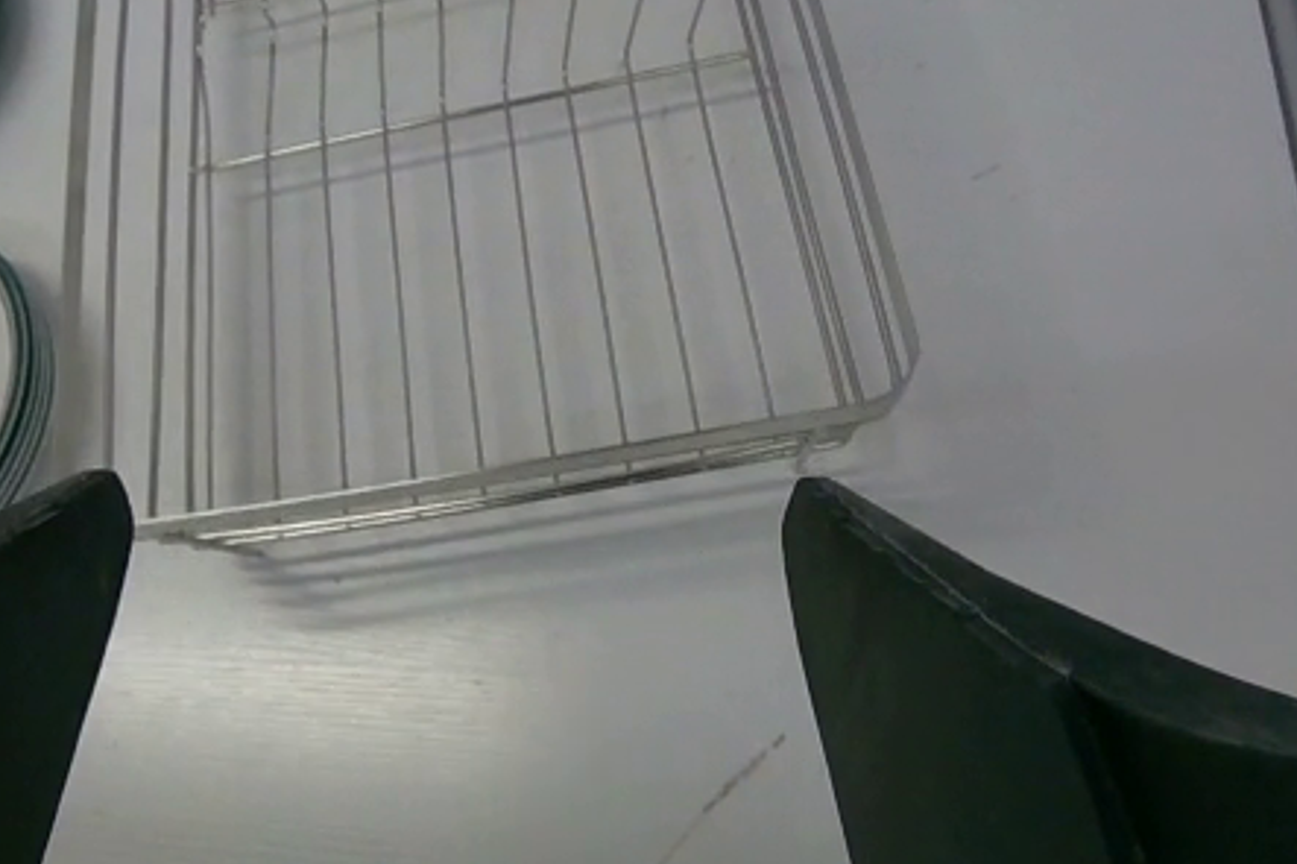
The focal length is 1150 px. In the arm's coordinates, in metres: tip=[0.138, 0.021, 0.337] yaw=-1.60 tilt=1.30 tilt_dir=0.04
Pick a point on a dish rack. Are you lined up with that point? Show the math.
Dish rack: pixel (478, 200)
Where the gripper would land if lowered straight down: (671, 747)
Gap right in the picture ≈ -0.077 m
Gap up in the picture ≈ 0.250 m
Picture right, in the arm's axes = (cos(yaw), sin(yaw)) = (cos(-1.60), sin(-1.60)) = (-0.029, -1.000)
Picture up, in the arm's axes = (-sin(yaw), cos(yaw)) = (1.000, -0.029)
Move = gap right * picture right + gap up * picture up = -0.077 * (-0.029, -1.000) + 0.250 * (1.000, -0.029) = (0.252, 0.070) m
Target = tip + move = (0.138, 0.021) + (0.252, 0.070) = (0.390, 0.091) m
Length of the move = sqrt(0.252^2 + 0.070^2) = 0.262 m
Lined up (within 0.02 m)? 0.262 >= 0.02, so no
